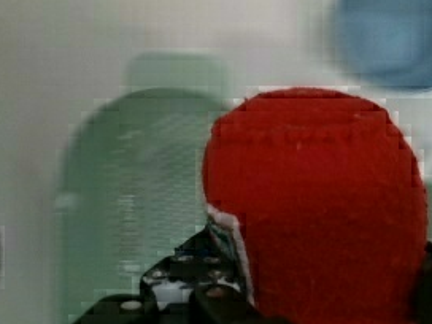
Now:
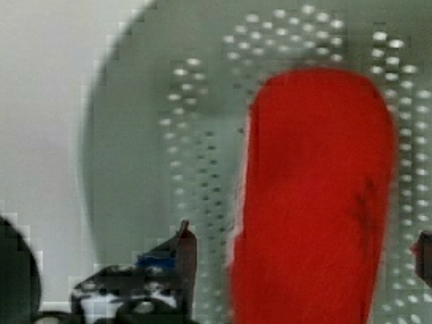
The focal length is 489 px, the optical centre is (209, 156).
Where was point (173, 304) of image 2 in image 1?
on the gripper
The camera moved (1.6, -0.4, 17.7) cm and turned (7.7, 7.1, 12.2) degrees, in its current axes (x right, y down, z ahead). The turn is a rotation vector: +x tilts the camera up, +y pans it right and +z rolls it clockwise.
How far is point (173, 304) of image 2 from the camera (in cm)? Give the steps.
In image 1: it moves with the camera, so can't triangulate
Estimated depth ~ 10.7 cm
